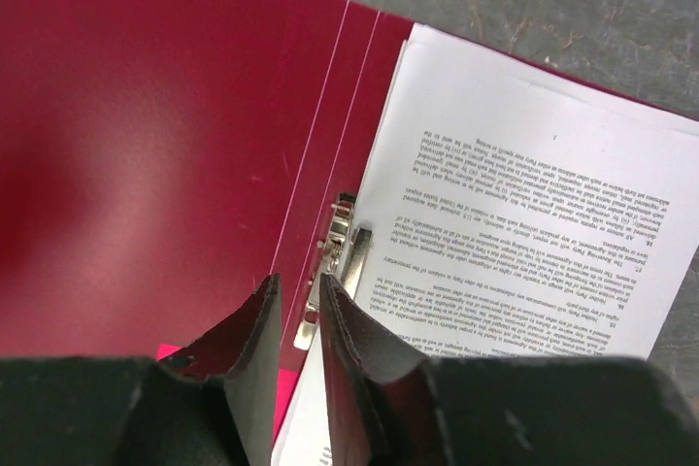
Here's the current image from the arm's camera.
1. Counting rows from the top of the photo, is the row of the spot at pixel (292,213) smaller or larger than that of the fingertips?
smaller
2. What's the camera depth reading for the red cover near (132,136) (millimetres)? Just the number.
238
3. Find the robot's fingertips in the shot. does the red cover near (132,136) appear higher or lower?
higher
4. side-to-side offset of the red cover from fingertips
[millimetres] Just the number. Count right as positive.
-97
